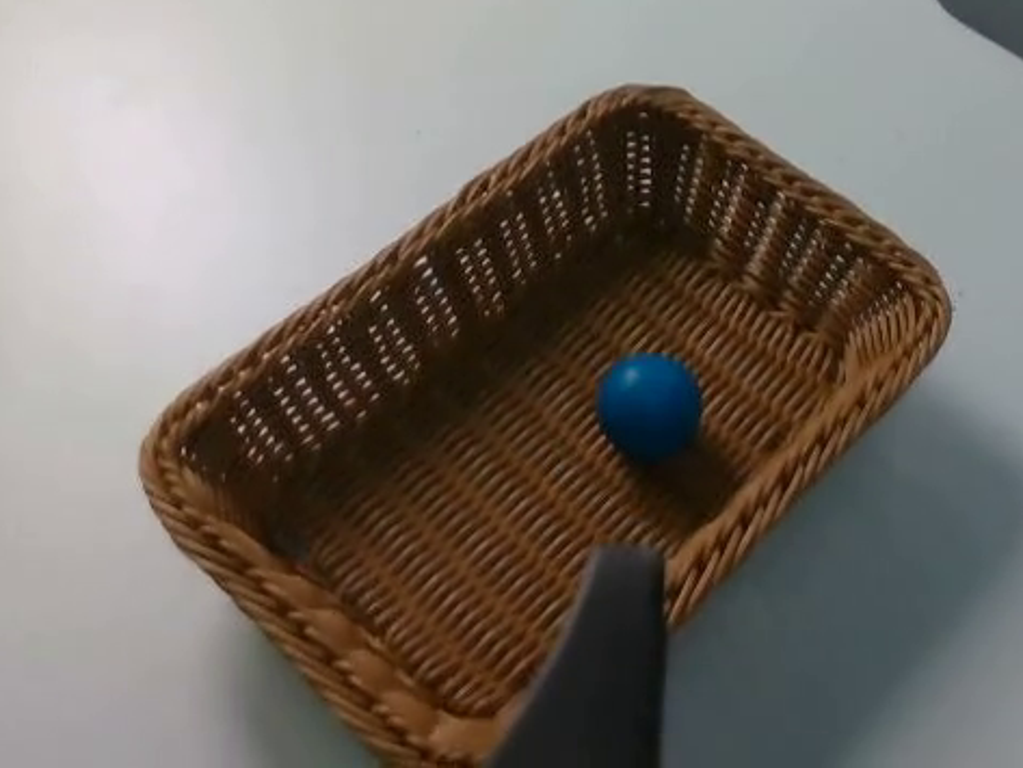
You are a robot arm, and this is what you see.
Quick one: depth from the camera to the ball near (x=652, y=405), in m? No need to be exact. 0.53
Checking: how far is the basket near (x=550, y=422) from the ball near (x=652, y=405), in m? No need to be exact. 0.06
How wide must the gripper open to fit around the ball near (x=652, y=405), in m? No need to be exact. 0.04
